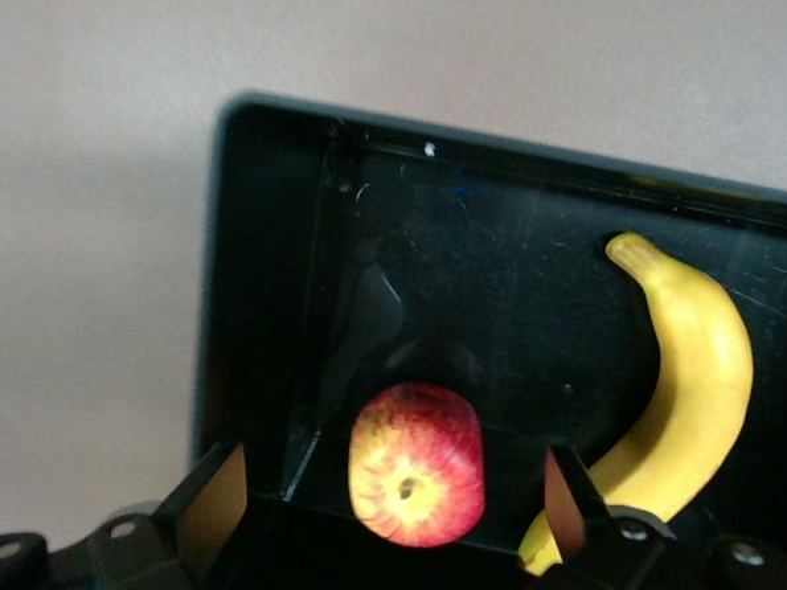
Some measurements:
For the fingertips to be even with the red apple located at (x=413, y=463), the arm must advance 0.061 meters.
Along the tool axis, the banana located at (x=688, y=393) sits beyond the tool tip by 0.070 meters.
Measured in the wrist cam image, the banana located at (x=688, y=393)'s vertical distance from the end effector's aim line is 0.003 meters up.
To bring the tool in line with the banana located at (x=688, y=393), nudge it right.
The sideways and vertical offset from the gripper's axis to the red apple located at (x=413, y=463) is 0.004 meters right and 0.026 meters down.
